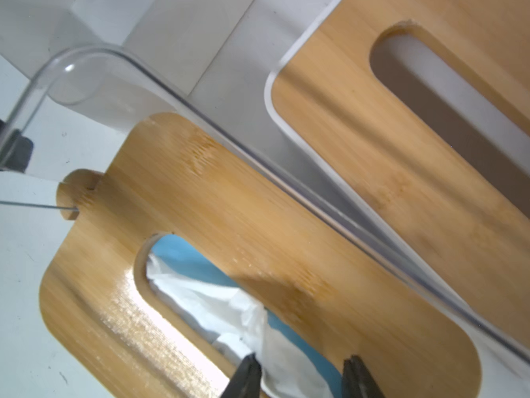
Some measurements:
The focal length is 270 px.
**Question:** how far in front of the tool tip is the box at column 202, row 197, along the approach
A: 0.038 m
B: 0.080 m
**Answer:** A

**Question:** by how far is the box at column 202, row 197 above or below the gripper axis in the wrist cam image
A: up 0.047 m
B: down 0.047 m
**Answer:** A

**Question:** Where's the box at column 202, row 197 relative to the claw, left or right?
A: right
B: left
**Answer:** B

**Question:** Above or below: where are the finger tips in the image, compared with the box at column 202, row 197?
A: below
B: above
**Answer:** A

